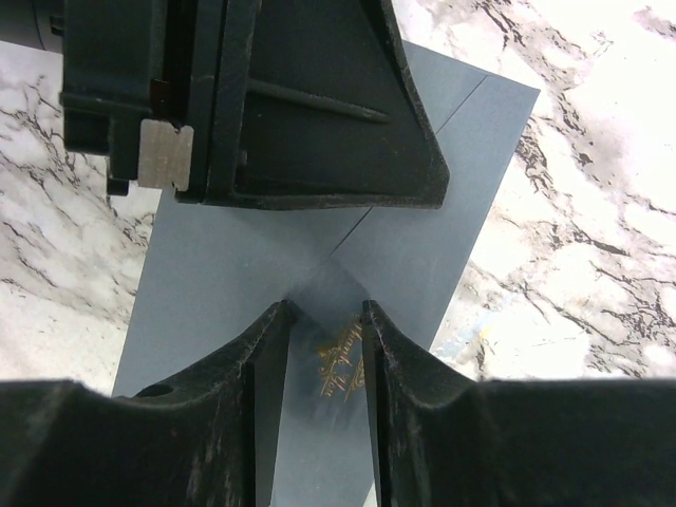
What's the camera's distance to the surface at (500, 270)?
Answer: 147 millimeters
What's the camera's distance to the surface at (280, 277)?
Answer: 151 millimeters
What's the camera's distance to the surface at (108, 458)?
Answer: 43 millimeters
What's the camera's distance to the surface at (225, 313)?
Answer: 155 millimeters
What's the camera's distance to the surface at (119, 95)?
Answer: 56 millimeters
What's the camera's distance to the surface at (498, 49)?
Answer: 132 millimeters
